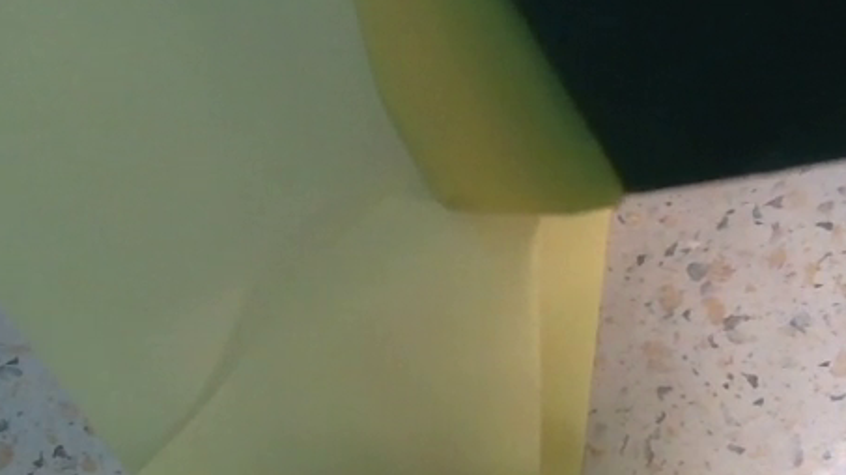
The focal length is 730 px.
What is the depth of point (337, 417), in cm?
11.4
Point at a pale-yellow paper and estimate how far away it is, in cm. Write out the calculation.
Position in the image: (333, 361)
Edge pixels: (10, 314), (594, 314)
Apparent size = 594 - 10 = 584 px
Actual size ≈ 9.5 cm
Distance from the camera = focal length · actual size / apparent size = 730 · 9.5 / 584 = 11.9 cm
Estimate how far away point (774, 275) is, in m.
0.111
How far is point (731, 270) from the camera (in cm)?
11.1
